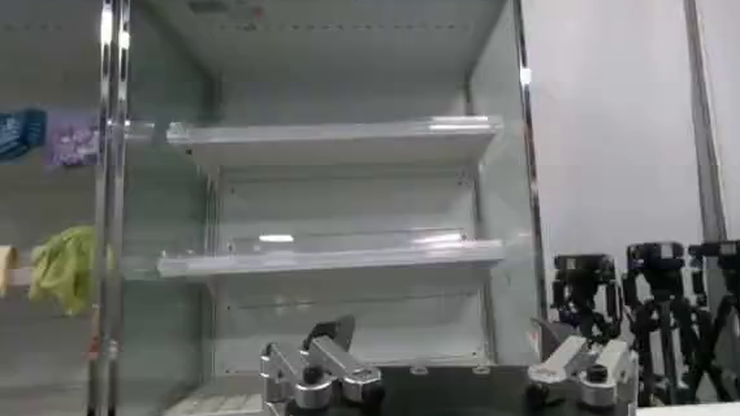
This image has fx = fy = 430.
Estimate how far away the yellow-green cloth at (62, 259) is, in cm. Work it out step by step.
Actual size: about 17.2 cm
Edges: (59, 301), (65, 230)
Size in the image = sqrt((65 - 59)^2 + (301 - 230)^2) = 71 px
Depth = focal length * actual size / size in the image = 430 * 17.2 / 71 = 104.2 cm
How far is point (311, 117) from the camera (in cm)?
153.4
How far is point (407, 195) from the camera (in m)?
1.53
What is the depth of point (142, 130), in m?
1.07
